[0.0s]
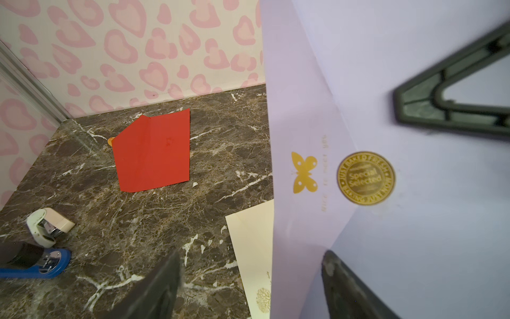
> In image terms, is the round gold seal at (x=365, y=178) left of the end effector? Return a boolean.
false
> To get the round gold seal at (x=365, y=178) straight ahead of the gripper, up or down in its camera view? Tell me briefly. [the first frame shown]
Up, in its own frame.
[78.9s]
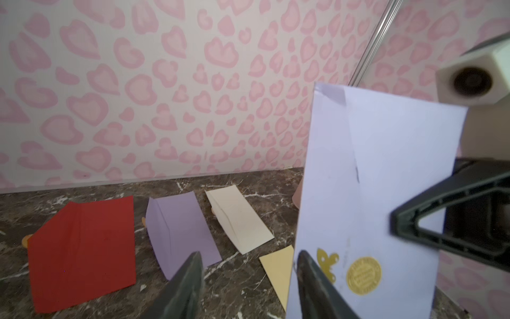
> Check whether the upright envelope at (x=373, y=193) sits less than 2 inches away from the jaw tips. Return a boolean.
false
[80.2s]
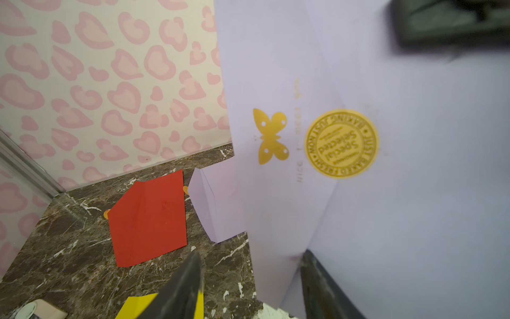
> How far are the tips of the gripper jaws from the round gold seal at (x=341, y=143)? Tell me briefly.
approx 2.8 inches
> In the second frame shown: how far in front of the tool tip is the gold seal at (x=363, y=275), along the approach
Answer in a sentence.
It's 0.4 inches.
